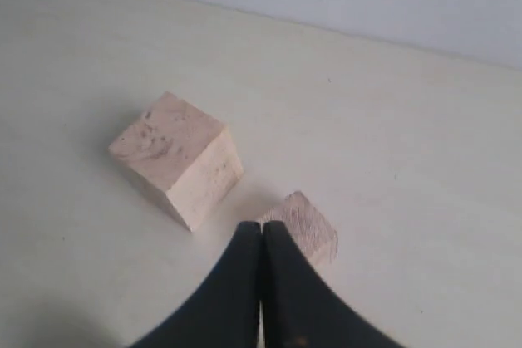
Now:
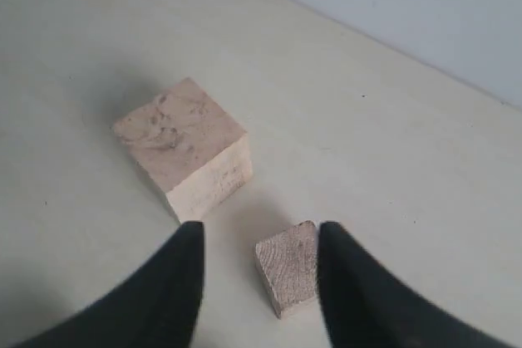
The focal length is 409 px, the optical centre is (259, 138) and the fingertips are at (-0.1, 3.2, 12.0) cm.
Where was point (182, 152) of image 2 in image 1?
[173, 155]
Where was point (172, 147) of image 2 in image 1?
[163, 153]
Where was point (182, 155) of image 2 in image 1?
[173, 158]
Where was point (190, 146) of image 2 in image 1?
[179, 148]
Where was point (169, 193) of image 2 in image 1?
[168, 192]
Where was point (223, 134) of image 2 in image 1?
[205, 132]
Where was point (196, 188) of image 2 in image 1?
[193, 186]
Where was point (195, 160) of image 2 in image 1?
[186, 159]
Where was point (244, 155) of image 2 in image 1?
[230, 150]
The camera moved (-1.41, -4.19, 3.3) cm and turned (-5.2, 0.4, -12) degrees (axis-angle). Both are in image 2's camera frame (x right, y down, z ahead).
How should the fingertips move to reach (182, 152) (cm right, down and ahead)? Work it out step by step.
Match in image 1: (173, 155)
Lens distortion: small
With the camera's turn undone = (173, 155) rotated by (5.2, -0.4, 12) degrees = (172, 99)
Shift in y = 99 - 152 = -53 px
Pixels from centre = 99 - 138 = -39 px
Depth = (focal length × move down - pixels from centre × move ahead) / shift = (409 × (-4.19) - (-39) × 3.3) / (-53) = (-1713.71 - (-128.7)) / (-53) = -1585.01 / (-53) = 29.9 cm
Right of the camera = (x - centre x) × depth / focal length = (182 - 259) × 29.9 / 409 = -5.6 cm
Down from the camera = (y - centre y) × depth / focal length = (152 - 138) × 29.9 / 409 = 1.0 cm
From the fingertips = (right, down, depth) - fingertips = (-5.6, 1.0, 29.9) - (-0.1, 3.2, 12.0) = (-5.5, -2.2, 17.9) cm
Is that point where the fingertips would close? no
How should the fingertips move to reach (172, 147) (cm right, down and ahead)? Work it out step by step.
Match in image 1: (163, 153)
Lens distortion: small
With the camera's turn undone = (163, 153) rotated by (5.2, -0.4, 12) degrees = (163, 95)
Shift in y = 95 - 147 = -52 px
Pixels from centre = 95 - 138 = -43 px
Depth = (focal length × move down - pixels from centre × move ahead) / shift = (409 × (-4.19) - (-43) × 3.3) / (-52) = (-1713.71 - (-141.9)) / (-52) = -1571.81 / (-52) = 30.2 cm
Right of the camera = (x - centre x) × depth / focal length = (172 - 259) × 30.2 / 409 = -6.4 cm
Down from the camera = (y - centre y) × depth / focal length = (147 - 138) × 30.2 / 409 = 0.7 cm
From the fingertips = (right, down, depth) - fingertips = (-6.4, 0.7, 30.2) - (-0.1, 3.2, 12.0) = (-6.3, -2.5, 18.2) cm
Is that point where the fingertips would close? no
